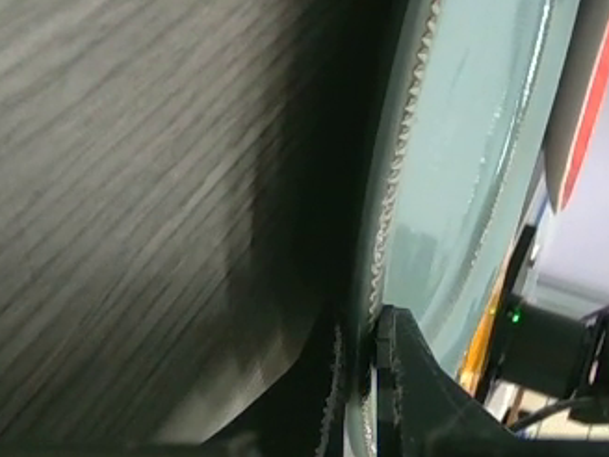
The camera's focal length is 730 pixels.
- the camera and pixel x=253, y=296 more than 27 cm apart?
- No.
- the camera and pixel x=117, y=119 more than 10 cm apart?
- No.
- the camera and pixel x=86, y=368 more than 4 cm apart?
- Yes.
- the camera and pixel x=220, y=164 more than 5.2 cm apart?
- Yes.
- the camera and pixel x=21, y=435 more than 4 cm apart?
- Yes.
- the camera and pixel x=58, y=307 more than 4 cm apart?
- Yes.
